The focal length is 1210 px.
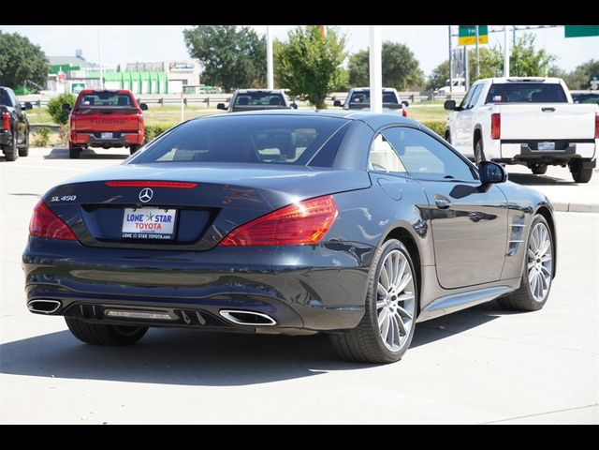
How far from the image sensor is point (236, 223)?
622 cm

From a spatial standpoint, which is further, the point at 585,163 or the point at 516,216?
the point at 585,163

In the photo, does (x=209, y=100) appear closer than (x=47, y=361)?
No

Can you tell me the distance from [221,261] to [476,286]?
7.90ft

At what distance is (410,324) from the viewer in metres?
7.12

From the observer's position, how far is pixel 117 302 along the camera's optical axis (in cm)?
639

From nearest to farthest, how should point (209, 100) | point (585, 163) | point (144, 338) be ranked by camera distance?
point (144, 338)
point (585, 163)
point (209, 100)

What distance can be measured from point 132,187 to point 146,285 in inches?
21.3

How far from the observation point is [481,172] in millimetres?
8211

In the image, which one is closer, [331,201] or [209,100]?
[331,201]

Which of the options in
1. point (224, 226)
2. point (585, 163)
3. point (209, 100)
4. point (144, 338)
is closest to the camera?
point (224, 226)

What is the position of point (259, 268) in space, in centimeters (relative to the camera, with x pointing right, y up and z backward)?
(-20, -22, -617)

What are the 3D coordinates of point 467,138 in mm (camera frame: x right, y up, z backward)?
(3289, 1695, -23750)

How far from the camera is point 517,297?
886 centimetres

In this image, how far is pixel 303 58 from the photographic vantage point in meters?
53.5

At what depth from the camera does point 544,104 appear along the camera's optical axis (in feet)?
71.1

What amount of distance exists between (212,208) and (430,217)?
5.36ft

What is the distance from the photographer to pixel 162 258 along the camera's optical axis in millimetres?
6301

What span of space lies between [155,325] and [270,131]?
1.46 m

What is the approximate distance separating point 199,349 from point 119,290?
118cm

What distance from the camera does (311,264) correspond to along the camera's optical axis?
628cm

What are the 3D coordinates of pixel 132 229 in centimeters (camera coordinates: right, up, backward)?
(-89, -2, -643)

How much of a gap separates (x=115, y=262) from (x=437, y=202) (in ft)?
7.07
